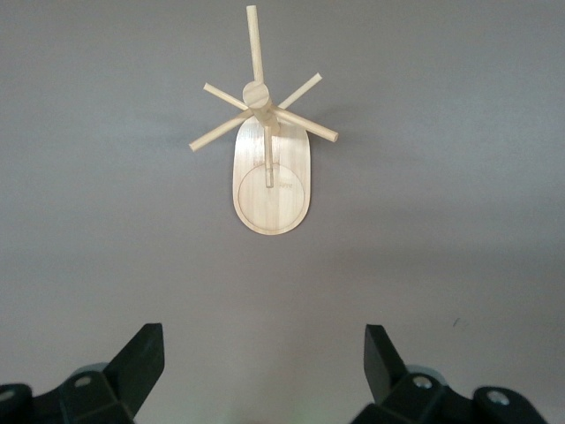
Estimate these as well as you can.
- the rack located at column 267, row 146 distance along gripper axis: 30 cm
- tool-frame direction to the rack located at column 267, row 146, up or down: up
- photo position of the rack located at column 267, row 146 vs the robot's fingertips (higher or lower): higher
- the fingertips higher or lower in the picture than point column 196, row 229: lower
